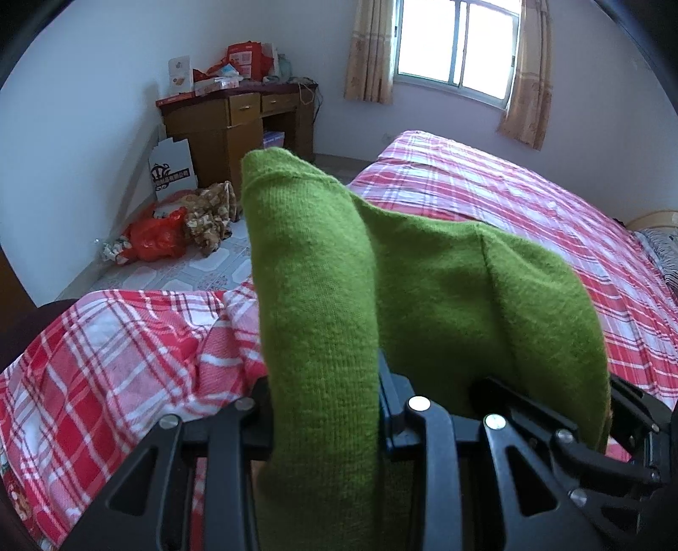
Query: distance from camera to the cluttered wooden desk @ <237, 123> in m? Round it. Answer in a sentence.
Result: In this image, the depth of the cluttered wooden desk @ <237, 123> is roughly 1.08 m.
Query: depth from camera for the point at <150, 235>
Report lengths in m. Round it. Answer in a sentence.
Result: The distance between the lens and the point at <150, 235> is 1.06 m.
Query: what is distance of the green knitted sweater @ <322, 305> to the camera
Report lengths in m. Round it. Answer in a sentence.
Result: From where the picture was taken, the green knitted sweater @ <322, 305> is about 0.07 m away.
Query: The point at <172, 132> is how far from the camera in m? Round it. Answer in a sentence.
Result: From the viewpoint of this photo, the point at <172, 132> is 1.11 m away.
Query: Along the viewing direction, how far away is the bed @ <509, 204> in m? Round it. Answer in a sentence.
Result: The distance between the camera and the bed @ <509, 204> comes out to 0.45 m.
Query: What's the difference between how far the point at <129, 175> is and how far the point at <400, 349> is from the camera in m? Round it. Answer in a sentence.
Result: Relative to the point at <400, 349>, the point at <129, 175> is further back by 0.91 m.
